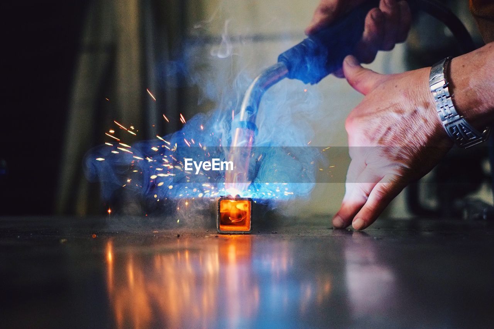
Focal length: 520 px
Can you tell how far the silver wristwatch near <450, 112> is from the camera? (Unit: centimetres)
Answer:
43.7 centimeters.
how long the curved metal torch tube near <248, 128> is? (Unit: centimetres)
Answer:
close to 13.0 centimeters
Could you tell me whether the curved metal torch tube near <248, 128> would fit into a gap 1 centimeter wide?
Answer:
nope
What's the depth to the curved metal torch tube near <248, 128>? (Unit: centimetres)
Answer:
About 52.1 centimeters.
